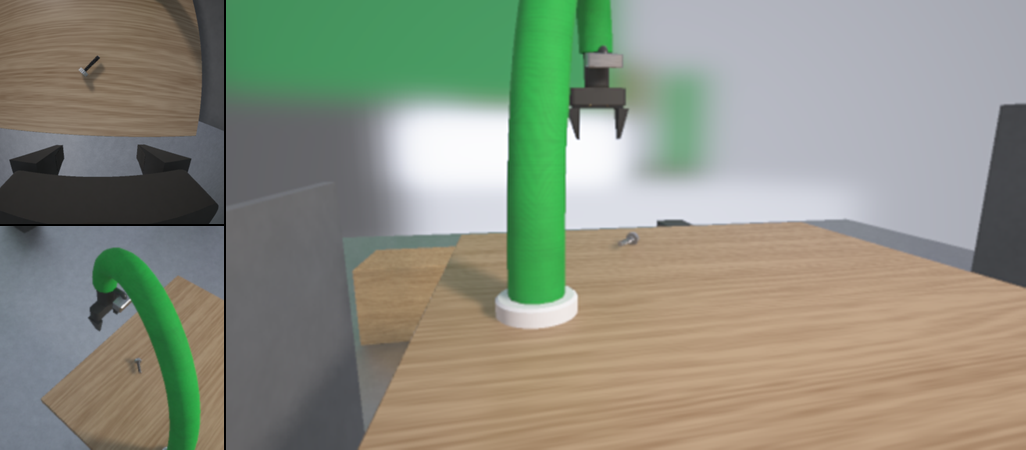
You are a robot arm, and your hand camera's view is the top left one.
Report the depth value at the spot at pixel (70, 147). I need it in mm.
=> 1284 millimetres
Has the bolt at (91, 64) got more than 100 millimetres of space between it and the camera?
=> Yes
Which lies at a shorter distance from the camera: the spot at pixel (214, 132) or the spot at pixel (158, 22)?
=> The spot at pixel (158, 22)
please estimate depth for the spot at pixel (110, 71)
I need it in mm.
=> 301 millimetres
